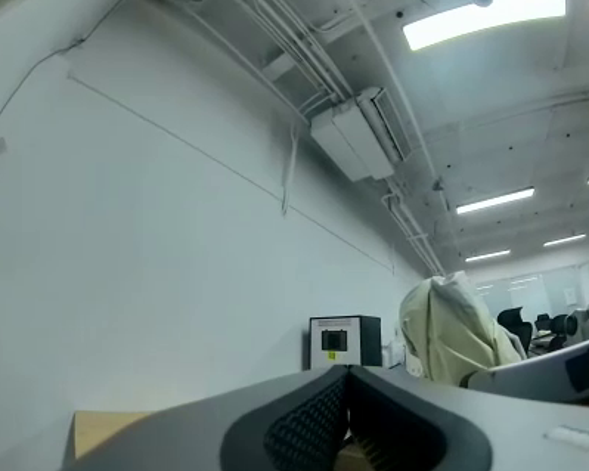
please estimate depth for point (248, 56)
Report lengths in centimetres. 169.8
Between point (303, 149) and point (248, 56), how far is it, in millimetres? 1012
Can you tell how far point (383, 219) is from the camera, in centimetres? 374.1
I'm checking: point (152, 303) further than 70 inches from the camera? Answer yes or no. no
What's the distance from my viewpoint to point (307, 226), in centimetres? 202.5
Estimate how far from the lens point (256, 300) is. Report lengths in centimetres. 140.9
